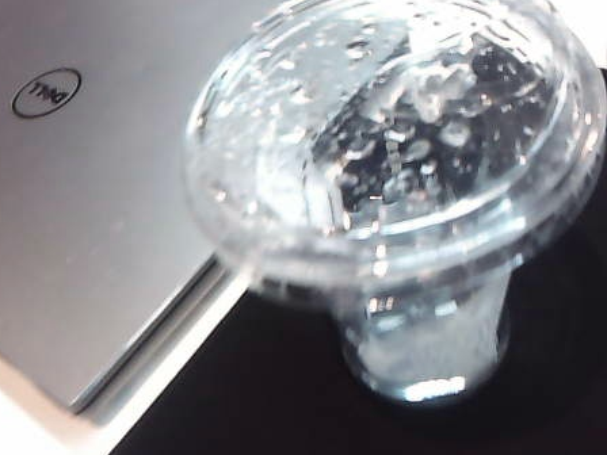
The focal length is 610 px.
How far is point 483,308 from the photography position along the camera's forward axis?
133 millimetres

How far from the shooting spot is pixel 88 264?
25.7cm

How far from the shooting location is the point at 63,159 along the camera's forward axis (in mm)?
306

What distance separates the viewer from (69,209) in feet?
0.924

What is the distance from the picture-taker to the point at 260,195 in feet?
0.408

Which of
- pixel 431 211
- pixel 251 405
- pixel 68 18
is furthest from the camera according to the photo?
pixel 68 18

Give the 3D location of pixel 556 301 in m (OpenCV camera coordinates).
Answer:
(0.086, 0.025, 0.205)

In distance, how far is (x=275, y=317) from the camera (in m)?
0.231

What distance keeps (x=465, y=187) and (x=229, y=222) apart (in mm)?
46

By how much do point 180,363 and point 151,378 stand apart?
12 millimetres

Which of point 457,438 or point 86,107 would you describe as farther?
point 86,107

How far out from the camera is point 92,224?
272 mm

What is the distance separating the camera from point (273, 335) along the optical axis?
0.226 m

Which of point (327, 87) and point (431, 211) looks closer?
point (431, 211)

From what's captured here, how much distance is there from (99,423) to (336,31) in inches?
6.43

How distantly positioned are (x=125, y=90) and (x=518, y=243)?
0.879ft

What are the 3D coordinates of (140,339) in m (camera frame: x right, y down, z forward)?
(-0.059, 0.041, 0.227)

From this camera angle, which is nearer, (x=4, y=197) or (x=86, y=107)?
(x=4, y=197)

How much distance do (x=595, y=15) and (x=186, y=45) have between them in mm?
208

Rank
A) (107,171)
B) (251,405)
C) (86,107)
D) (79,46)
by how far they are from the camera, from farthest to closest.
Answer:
(79,46) → (86,107) → (107,171) → (251,405)

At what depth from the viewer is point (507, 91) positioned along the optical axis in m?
0.120

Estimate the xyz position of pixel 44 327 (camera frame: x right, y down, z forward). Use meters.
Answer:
(-0.100, 0.039, 0.243)
